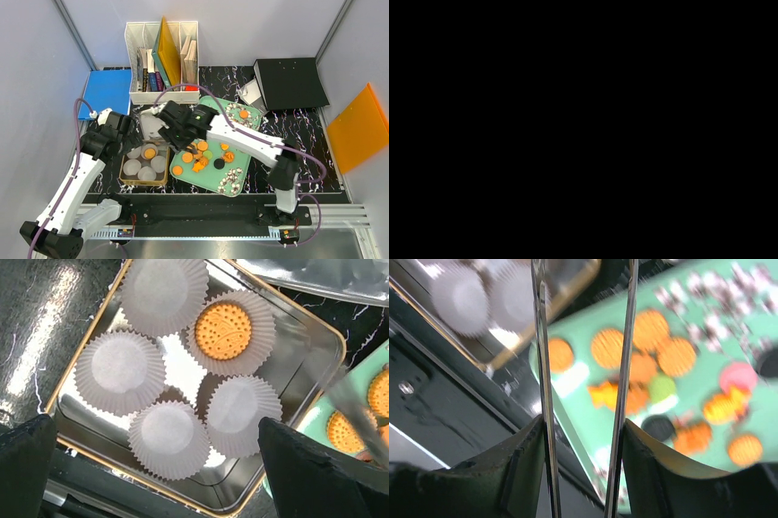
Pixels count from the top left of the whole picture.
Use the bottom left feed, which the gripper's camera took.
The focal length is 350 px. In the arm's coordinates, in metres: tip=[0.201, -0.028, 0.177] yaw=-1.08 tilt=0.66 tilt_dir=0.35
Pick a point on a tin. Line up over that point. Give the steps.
Tin: pixel (304, 364)
Spot straight below the gripper: (141, 365)
Offset right in the image ≈ 0.150 m
Offset up in the image ≈ -0.003 m
Image right, in the arm's axes = (cos(yaw), sin(yaw)) = (cos(-1.08), sin(-1.08)) = (0.471, -0.882)
Image up, in the arm's axes = (-sin(yaw), cos(yaw)) = (0.882, 0.471)
Move = offset right × image right + offset up × image up = 0.150 × (0.471, -0.882) + (-0.003) × (0.882, 0.471) = (0.068, -0.134) m
Target = tip + move = (0.201, -0.028) + (0.068, -0.134) = (0.269, -0.162) m
Distance to move = √(0.068² + (-0.134)²) = 0.150 m
Lined up before the move (within 0.02 m)? 0.150 ≥ 0.02, so no
